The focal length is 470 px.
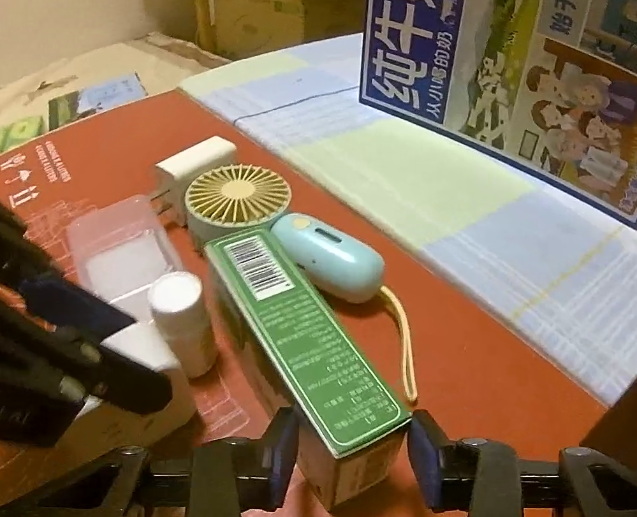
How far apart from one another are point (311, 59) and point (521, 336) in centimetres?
41.7

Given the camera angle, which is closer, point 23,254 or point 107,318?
point 23,254

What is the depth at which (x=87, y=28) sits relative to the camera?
140.4 centimetres

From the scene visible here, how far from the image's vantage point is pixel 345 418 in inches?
5.29

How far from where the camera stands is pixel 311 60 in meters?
0.528

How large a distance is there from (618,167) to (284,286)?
0.902 ft

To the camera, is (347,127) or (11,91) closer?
(347,127)

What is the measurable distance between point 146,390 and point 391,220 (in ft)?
0.661

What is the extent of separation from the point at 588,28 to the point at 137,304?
337 mm

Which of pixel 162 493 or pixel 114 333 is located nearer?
pixel 162 493

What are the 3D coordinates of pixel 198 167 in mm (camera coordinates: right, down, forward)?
(-75, -57, 291)

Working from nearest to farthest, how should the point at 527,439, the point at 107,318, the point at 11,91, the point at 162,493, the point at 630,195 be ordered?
the point at 162,493
the point at 107,318
the point at 527,439
the point at 630,195
the point at 11,91

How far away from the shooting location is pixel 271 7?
3.704ft

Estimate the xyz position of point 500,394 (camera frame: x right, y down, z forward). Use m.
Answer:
(0.089, 0.066, 0.216)

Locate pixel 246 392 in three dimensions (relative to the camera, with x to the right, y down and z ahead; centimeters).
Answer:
(-3.4, 6.2, 21.6)

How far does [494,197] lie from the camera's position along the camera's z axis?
13.24 inches

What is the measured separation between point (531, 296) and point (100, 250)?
0.266 metres

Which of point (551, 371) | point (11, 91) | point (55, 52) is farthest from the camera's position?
point (55, 52)

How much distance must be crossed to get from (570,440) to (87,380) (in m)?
0.207

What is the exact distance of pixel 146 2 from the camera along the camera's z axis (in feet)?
4.816

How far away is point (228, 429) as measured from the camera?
0.201m

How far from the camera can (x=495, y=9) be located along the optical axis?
30.5 centimetres

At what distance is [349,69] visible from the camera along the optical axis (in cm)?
51.0
